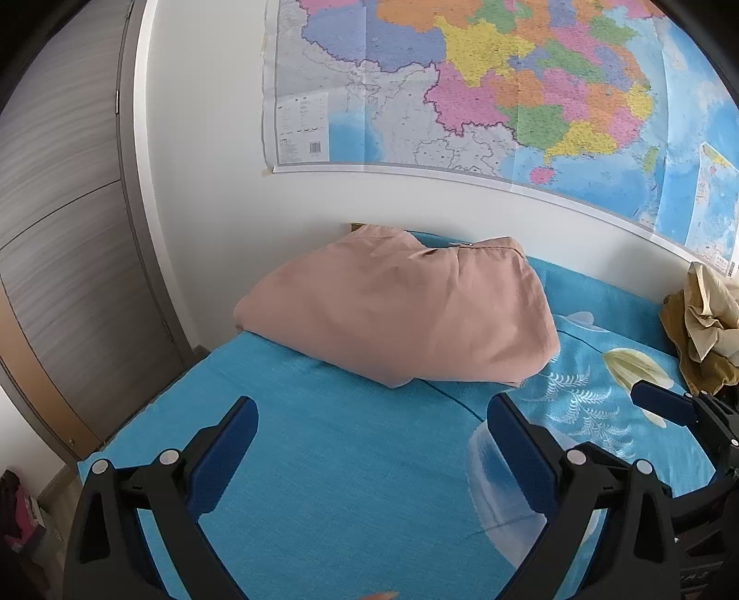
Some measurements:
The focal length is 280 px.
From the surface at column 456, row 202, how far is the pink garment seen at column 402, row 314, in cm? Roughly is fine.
About 25 cm.
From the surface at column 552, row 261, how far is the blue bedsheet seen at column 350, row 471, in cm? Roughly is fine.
About 40 cm.
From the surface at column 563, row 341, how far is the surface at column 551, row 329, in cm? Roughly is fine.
About 8 cm.
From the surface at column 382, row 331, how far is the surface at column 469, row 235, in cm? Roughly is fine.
About 27 cm.
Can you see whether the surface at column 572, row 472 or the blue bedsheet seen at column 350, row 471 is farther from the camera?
The blue bedsheet seen at column 350, row 471.
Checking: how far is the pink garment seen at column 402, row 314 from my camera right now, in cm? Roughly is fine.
About 25 cm.
